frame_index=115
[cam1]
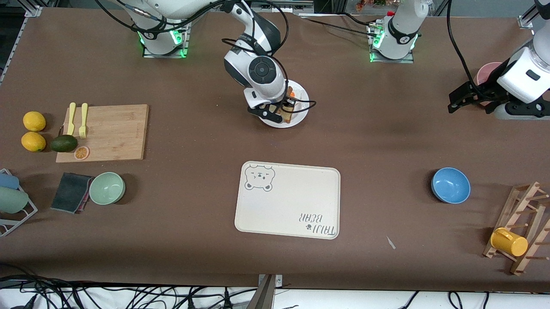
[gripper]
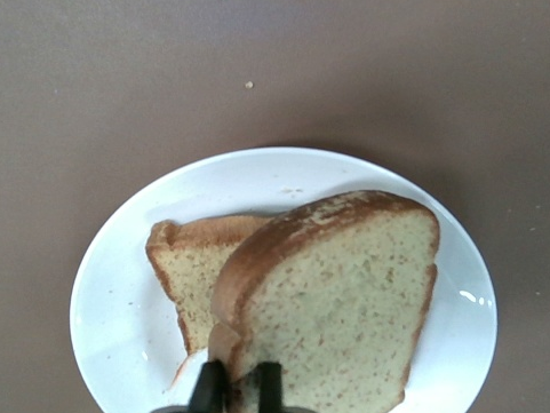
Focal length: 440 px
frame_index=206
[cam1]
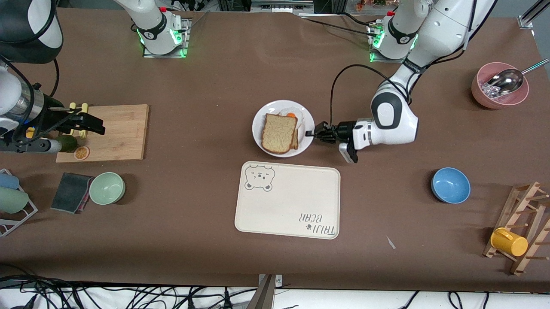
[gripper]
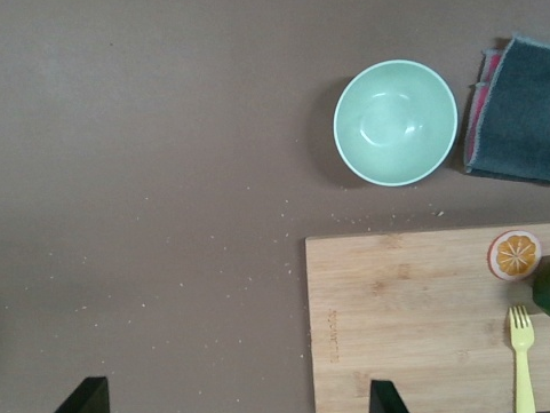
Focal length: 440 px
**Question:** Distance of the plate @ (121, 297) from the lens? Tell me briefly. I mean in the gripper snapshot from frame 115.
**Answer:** The camera is separated from the plate @ (121, 297) by 23.3 cm.

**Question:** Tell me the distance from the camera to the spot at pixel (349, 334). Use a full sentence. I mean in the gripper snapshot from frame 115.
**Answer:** The spot at pixel (349, 334) has a depth from the camera of 19.3 cm.

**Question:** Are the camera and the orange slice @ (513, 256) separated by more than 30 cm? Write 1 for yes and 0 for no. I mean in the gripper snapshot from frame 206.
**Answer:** 1

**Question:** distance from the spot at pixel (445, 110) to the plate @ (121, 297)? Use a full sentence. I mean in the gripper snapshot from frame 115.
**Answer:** From the spot at pixel (445, 110) to the plate @ (121, 297) it is 19.0 cm.

